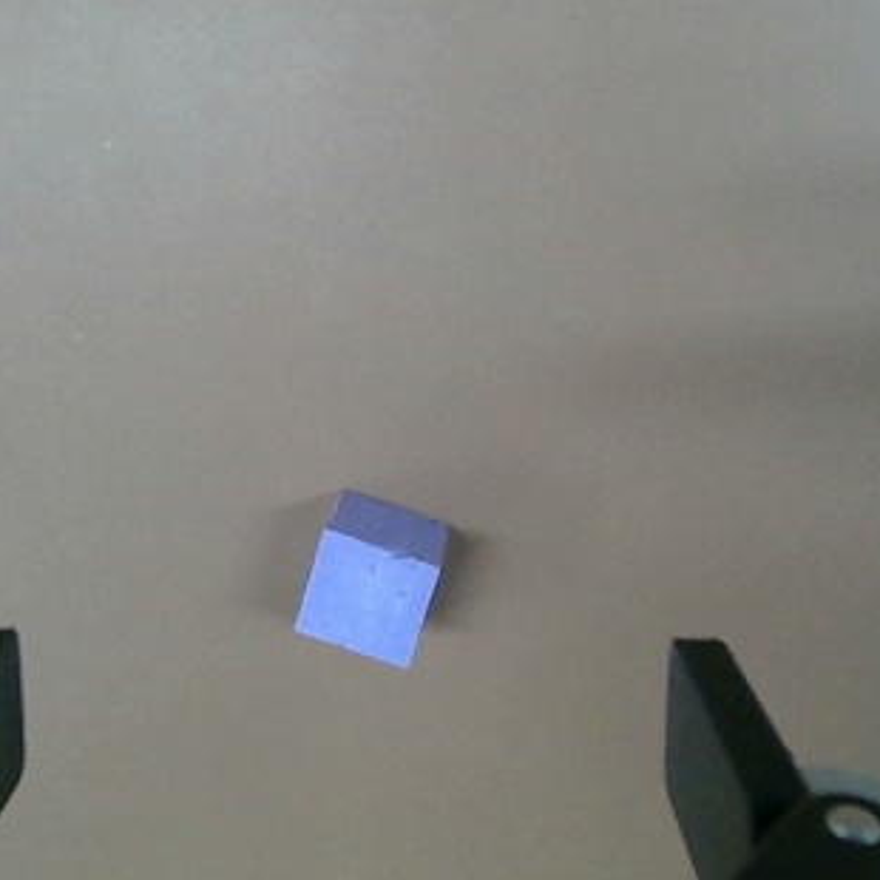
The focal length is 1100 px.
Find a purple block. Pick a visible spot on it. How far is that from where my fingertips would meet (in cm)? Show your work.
Where the fingertips would meet: pixel (345, 697), depth ≈ 16.4 cm
Purple block: pixel (378, 566), depth ≈ 55.3 cm
Ahead = object depth − fingertip depth = 55.3 − 16.4 = 38.9 cm
Right of the fingertips ≈ -0.8 cm
Down from the fingertips ≈ 8.1 cm
Straight-line distance = √(ahead² + right² + down²) = √(38.9² + (-0.8)² + 8.1²) = 39.7 cm
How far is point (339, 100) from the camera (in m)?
0.58
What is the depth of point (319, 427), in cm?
60.6
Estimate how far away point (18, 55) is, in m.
0.59
